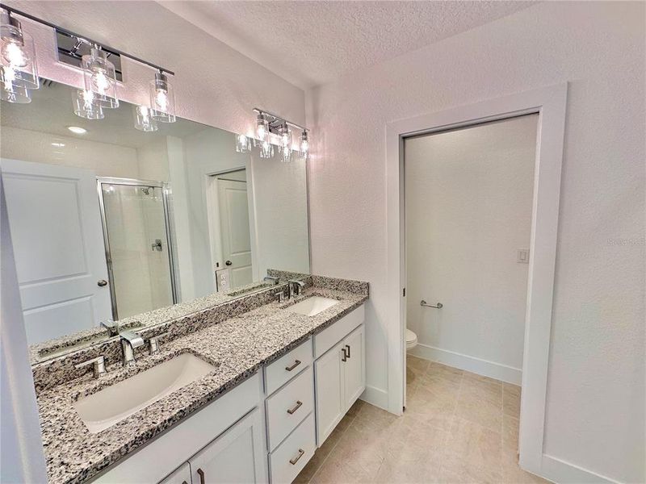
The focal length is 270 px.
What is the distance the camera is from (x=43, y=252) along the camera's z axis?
0.99m

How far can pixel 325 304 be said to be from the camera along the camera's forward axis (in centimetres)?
200

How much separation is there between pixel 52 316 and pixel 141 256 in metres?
0.37

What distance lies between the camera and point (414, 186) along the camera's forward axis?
255 centimetres

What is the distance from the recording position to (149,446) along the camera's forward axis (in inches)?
31.3

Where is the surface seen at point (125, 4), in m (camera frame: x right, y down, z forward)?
(-0.85, -1.02, 1.15)

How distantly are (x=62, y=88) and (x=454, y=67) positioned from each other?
1.86 meters

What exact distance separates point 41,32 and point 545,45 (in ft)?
7.02

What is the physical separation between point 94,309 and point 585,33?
2.49 m

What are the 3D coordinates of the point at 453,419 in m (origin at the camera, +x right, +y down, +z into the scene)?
(0.92, 1.26, 1.89)

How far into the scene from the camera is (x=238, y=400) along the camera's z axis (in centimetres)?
106

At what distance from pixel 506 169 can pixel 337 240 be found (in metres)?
1.46

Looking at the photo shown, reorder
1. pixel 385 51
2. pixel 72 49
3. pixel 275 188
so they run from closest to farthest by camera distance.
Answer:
pixel 72 49 → pixel 385 51 → pixel 275 188

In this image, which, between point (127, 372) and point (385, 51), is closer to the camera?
point (127, 372)

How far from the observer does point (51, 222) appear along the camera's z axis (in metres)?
1.00

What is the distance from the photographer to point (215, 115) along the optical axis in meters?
1.55

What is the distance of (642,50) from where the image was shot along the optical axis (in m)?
1.13

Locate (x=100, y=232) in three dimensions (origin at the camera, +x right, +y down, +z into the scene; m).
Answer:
(-0.95, -0.04, 1.14)

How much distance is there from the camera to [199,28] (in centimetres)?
143

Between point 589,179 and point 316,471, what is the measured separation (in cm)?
210

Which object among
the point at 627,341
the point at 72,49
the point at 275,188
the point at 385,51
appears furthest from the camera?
the point at 275,188

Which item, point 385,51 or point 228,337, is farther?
point 385,51
